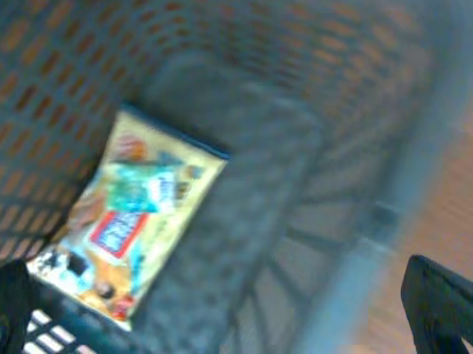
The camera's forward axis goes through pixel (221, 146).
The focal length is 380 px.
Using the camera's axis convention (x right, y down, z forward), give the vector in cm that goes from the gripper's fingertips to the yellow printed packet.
[-12.5, 9.0, 30.3]
